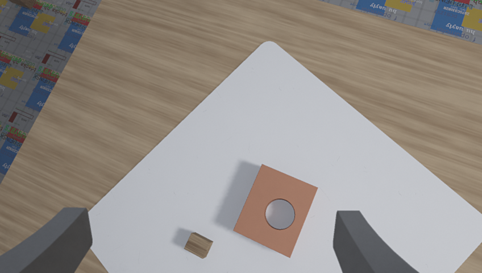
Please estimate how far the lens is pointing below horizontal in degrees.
roughly 74 degrees
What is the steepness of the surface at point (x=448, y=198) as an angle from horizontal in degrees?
roughly 0 degrees
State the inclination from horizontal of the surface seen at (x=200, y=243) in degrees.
roughly 0 degrees
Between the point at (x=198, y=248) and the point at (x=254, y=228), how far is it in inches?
roughly 3 inches
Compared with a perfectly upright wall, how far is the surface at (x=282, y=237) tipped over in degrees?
roughly 90 degrees
